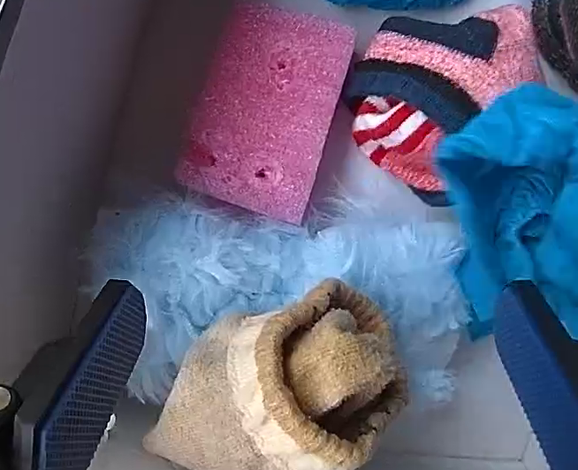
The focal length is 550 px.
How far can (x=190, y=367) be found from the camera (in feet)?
0.488

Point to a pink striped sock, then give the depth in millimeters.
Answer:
[439,93], 155 millimeters

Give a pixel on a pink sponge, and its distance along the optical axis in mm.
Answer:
[265,109], 176 mm

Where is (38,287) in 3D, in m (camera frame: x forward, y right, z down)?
(0.156, -0.078, 0.019)

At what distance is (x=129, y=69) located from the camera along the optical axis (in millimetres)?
186

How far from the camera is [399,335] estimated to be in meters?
0.169

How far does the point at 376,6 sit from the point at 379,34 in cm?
1.5

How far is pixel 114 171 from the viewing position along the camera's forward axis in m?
0.195

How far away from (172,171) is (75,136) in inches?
1.82

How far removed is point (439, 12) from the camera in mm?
190

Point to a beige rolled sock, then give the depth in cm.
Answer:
(296, 392), 12.6 cm

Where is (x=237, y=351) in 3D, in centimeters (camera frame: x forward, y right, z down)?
(13.4, -1.3, 2.9)

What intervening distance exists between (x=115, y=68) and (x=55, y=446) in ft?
0.443

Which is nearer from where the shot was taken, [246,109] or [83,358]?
[83,358]

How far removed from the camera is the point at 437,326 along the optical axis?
6.73 inches

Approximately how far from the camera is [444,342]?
0.175m

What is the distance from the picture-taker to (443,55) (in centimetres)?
16.0

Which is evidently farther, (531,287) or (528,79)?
(528,79)

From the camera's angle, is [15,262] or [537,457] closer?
[15,262]

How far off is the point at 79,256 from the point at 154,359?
0.041 m
